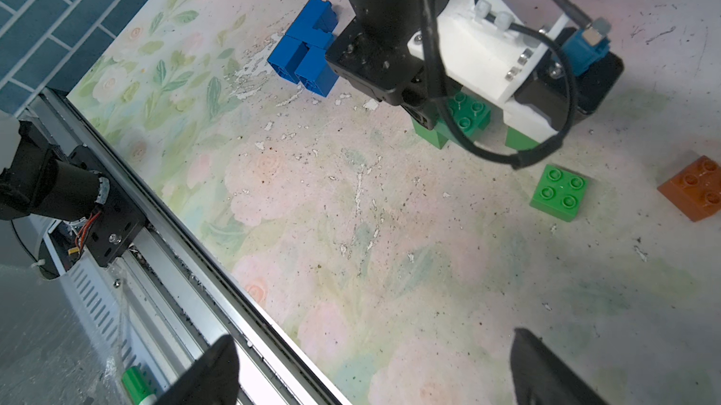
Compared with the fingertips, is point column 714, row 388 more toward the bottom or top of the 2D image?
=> bottom
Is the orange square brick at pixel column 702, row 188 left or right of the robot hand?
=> right
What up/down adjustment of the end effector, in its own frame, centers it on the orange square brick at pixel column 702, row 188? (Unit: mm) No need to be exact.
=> down by 30 millimeters
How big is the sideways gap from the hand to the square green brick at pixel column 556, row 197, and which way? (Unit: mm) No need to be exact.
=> right by 149 millimeters
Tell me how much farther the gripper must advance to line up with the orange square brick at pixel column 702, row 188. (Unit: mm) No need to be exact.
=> approx. 135 millimeters
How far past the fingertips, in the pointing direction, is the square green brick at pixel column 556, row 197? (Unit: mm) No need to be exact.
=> approx. 155 millimeters
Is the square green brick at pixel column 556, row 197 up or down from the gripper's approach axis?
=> down
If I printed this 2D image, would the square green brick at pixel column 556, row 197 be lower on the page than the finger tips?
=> no
